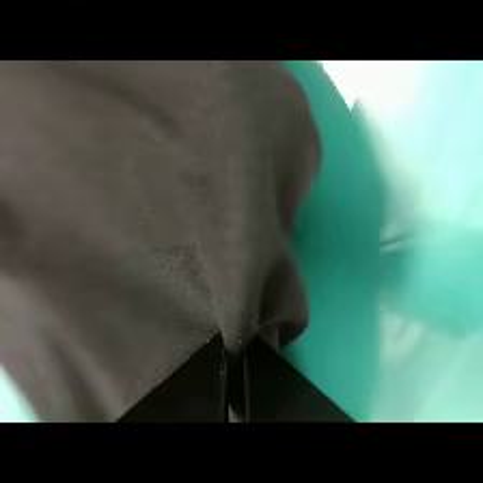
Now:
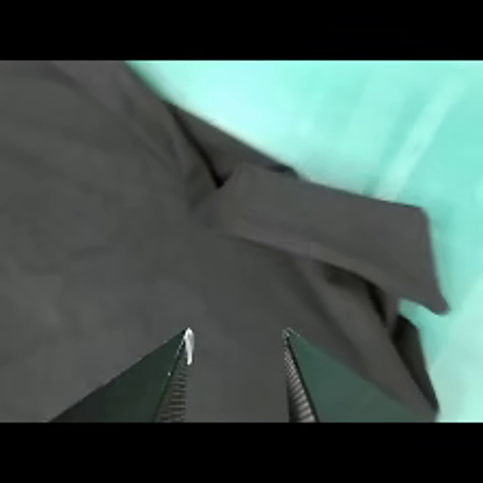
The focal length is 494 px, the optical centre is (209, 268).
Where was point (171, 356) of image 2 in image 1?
on the gripper
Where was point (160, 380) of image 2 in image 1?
on the gripper
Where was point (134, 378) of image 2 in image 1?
on the gripper
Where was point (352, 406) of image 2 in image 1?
on the gripper
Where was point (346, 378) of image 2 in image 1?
on the gripper
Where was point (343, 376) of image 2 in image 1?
on the gripper
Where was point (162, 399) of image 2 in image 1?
on the gripper
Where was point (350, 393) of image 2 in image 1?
on the gripper
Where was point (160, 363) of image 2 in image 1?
on the gripper
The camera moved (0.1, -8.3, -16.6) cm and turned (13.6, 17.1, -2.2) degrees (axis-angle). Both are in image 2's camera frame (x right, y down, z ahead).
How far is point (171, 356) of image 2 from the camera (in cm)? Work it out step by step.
In image 1: it moves with the camera, so can't triangulate
Estimated depth ≈ 17.1 cm
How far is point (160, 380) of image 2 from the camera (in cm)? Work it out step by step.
In image 1: it moves with the camera, so can't triangulate
Estimated depth ≈ 15.5 cm
